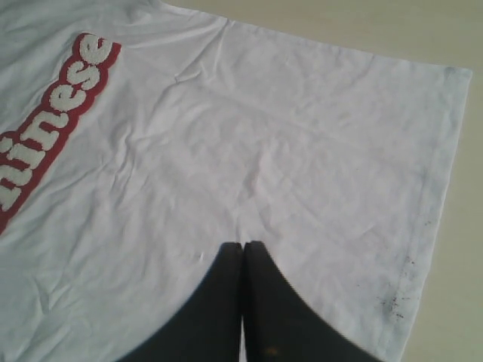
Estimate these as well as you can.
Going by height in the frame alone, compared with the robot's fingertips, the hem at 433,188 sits higher.
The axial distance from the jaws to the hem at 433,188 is 22.8 cm.
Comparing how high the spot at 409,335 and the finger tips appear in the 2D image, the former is lower.
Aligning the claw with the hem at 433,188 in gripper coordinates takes 18.7 cm right and 7.2 cm down.
